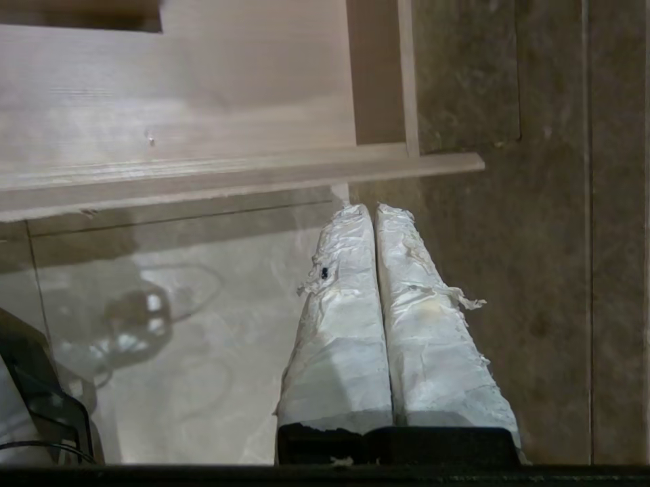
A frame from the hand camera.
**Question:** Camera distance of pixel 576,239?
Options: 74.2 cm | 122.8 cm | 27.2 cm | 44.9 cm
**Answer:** 44.9 cm

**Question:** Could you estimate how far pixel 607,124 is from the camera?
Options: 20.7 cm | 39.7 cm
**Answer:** 39.7 cm

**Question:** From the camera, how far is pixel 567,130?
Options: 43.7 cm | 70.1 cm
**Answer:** 43.7 cm

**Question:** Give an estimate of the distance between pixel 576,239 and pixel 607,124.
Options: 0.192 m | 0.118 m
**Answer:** 0.118 m

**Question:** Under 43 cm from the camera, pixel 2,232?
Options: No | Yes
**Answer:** No

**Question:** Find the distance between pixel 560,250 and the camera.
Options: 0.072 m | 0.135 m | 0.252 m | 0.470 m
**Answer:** 0.470 m

